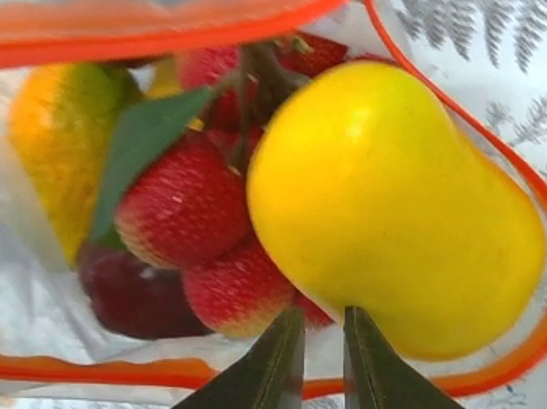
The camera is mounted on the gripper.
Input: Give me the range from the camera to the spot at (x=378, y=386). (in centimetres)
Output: 9.1cm
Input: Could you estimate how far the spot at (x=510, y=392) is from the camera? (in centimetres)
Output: 26.8cm
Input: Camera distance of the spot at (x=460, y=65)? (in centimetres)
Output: 27.0cm
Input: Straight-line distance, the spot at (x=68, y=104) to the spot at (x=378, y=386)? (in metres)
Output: 0.225m
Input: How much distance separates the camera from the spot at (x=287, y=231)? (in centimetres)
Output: 15.1cm
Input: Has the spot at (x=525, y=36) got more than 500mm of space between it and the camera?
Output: no
